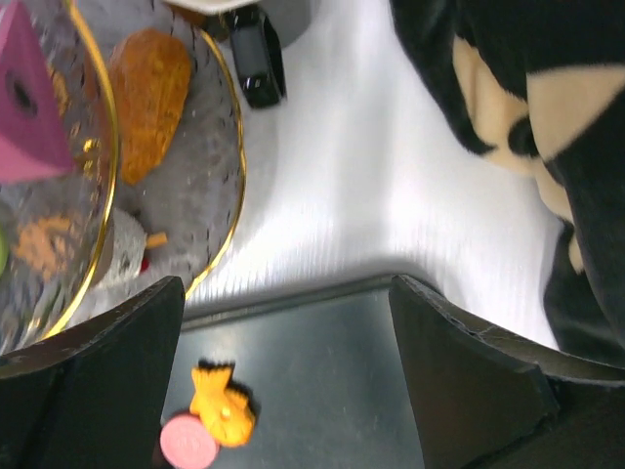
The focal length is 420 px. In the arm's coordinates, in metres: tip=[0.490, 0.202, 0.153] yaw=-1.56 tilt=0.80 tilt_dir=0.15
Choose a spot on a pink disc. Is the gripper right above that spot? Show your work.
Pink disc: at (189, 448)
Spot straight below the gripper: (315, 242)
Error right in the picture ≈ -0.092 m
Error up in the picture ≈ -0.158 m
Picture right, in the arm's axes = (cos(yaw), sin(yaw)) = (cos(-1.56), sin(-1.56)) = (0.011, -1.000)
Picture up, in the arm's axes = (-sin(yaw), cos(yaw)) = (1.000, 0.011)
Move = error right × picture right + error up × picture up = -0.092 × (0.011, -1.000) + (-0.158) × (1.000, 0.011) = (-0.159, 0.090) m
Goal = tip + move = (0.490, 0.202) + (-0.159, 0.090) = (0.331, 0.292) m
Distance to move = √((-0.159)² + 0.090²) = 0.183 m
Lined up (within 0.02 m)? 0.183 ≥ 0.02, so no
